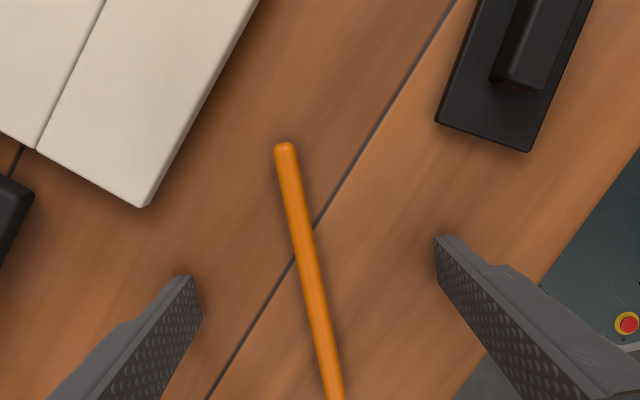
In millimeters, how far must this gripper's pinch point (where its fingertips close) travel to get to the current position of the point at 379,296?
32

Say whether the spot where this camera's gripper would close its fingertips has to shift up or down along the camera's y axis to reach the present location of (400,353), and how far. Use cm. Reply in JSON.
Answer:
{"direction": "down", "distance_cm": 3.9}

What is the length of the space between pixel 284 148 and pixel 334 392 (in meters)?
0.119

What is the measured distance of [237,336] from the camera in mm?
210

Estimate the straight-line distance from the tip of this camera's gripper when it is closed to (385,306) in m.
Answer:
0.037

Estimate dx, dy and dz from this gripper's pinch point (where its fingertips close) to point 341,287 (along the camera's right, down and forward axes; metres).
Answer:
(0.012, 0.004, 0.001)

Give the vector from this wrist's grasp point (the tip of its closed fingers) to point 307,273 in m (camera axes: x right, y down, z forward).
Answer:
(-0.004, -0.004, -0.011)

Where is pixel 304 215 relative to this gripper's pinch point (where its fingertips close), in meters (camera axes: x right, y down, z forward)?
(-0.005, -0.031, -0.015)

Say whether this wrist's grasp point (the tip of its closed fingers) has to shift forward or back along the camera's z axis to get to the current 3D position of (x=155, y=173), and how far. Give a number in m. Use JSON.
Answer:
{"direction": "back", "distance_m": 0.022}

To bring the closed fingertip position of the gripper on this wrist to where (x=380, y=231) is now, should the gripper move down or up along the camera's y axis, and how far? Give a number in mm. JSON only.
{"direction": "up", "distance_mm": 23}

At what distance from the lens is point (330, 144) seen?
193 mm

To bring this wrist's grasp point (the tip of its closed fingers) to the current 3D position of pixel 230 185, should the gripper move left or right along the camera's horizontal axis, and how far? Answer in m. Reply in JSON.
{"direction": "left", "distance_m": 0.039}

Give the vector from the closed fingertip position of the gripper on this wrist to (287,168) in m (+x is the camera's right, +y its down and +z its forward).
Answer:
(-0.012, -0.051, -0.020)

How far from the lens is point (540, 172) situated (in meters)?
0.196

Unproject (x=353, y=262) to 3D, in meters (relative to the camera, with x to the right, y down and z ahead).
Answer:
(0.016, 0.030, 0.204)

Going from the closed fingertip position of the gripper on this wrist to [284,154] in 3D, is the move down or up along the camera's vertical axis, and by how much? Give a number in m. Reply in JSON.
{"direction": "up", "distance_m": 0.057}

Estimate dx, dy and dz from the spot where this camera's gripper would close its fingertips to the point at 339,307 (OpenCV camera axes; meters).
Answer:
(0.011, 0.014, 0.003)

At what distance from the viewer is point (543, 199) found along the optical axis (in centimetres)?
19.9
